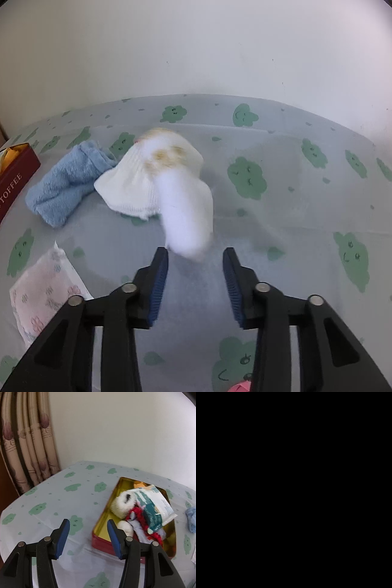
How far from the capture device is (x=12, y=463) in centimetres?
39.2

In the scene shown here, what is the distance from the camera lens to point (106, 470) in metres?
0.48

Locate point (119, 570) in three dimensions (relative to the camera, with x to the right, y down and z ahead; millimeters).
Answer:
(46, 148, 122)

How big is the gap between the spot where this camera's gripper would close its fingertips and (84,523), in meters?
0.10

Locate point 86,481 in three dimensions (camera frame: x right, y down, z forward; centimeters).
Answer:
(-4.6, -3.7, 38.8)

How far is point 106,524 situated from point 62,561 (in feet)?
0.44

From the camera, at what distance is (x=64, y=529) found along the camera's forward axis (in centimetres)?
8.6

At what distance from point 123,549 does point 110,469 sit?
450 mm

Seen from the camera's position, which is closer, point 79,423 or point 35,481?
point 79,423

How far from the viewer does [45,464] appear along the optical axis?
63.7 centimetres

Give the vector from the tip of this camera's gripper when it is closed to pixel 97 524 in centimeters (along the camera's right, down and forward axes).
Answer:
(1.4, 1.8, 3.2)

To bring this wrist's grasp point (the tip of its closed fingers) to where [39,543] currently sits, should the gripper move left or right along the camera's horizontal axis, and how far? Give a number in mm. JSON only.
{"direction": "left", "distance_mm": 34}

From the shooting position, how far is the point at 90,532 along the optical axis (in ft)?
0.64

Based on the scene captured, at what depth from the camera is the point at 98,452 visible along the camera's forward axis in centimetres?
54.7

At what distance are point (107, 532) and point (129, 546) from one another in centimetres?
14.4

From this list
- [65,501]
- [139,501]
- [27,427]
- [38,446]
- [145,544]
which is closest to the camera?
[145,544]

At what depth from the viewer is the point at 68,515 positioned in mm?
233

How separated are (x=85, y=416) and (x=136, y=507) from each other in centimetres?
56.5

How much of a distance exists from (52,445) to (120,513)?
0.72 meters

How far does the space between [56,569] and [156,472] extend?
58.3cm

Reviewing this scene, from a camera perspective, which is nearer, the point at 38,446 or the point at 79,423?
the point at 79,423

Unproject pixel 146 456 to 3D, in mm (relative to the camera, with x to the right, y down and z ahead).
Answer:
(268, -182, 431)

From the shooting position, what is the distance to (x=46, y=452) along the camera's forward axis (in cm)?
62.3

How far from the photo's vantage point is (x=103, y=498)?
30.1cm

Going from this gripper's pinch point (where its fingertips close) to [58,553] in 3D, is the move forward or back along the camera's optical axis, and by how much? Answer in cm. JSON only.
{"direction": "back", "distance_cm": 6.9}

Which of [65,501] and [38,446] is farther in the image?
[38,446]

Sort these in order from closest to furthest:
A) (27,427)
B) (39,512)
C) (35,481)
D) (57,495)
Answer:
(39,512)
(57,495)
(27,427)
(35,481)
